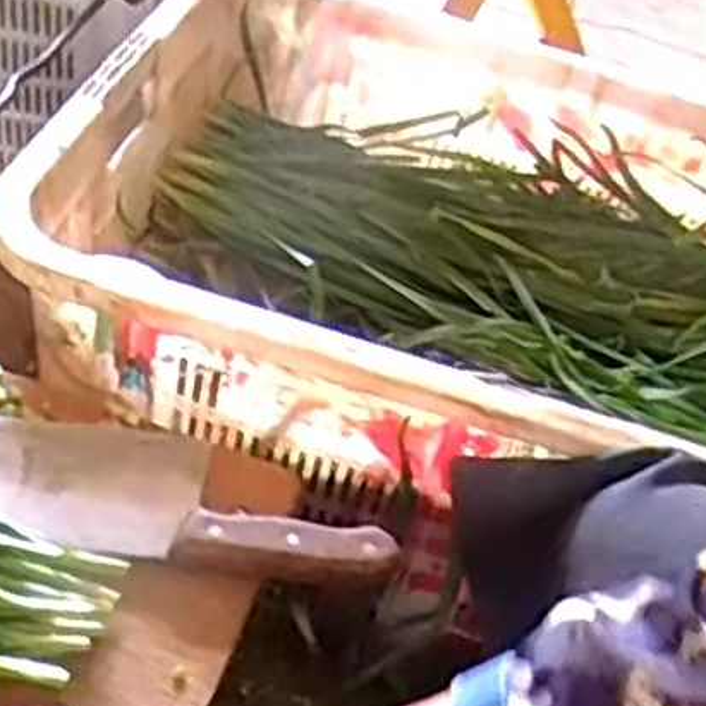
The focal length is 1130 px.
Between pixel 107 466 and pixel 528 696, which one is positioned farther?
pixel 107 466

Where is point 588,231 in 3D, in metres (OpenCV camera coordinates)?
(0.214, -0.110, 1.037)

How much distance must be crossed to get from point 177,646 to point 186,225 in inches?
18.43

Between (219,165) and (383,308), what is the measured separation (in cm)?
21.4

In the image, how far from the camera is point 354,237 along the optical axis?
3.177 feet

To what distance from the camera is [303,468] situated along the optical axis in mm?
766

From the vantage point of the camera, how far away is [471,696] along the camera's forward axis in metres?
0.380

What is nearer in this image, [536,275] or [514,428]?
[514,428]

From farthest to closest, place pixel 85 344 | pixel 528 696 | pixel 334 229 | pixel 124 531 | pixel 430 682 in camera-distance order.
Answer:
pixel 334 229 → pixel 430 682 → pixel 85 344 → pixel 124 531 → pixel 528 696

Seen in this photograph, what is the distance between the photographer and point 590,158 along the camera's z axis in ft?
3.551

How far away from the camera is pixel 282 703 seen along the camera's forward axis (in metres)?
0.895

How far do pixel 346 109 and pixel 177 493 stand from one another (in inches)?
22.86

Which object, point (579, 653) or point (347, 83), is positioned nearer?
point (579, 653)

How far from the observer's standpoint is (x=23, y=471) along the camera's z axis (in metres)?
0.634

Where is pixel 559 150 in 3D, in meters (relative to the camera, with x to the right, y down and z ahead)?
(0.196, -0.192, 1.088)

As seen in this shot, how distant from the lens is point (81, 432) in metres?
0.667

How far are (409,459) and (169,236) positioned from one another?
349 mm

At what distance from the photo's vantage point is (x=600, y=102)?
1.062m

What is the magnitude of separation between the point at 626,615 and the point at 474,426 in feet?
0.994

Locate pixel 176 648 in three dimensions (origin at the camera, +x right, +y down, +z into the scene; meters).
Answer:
(-0.093, 0.155, 0.585)

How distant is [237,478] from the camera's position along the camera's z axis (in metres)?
0.661

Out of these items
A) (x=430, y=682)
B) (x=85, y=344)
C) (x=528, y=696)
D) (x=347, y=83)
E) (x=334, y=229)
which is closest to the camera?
(x=528, y=696)
